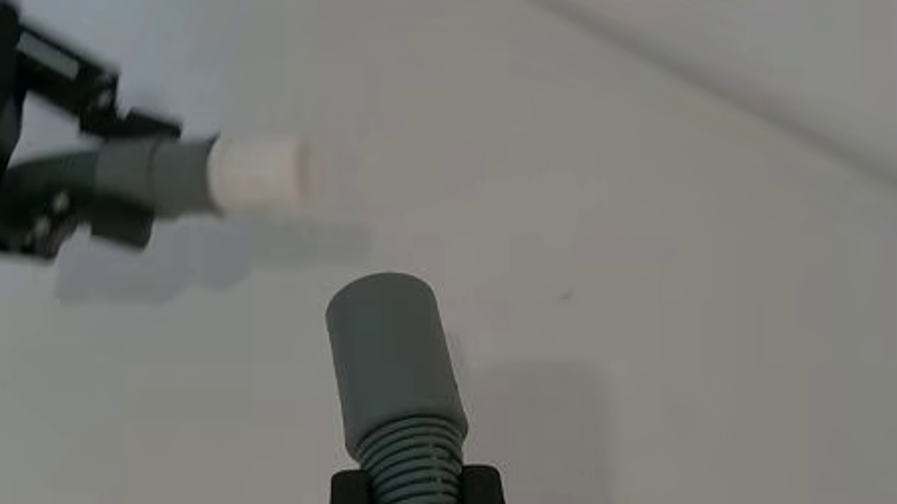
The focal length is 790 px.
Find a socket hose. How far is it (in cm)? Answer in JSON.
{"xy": [392, 342], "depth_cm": 17.8}
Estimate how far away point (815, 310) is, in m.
0.329
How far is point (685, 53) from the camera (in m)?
0.423
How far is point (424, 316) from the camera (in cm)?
18.4
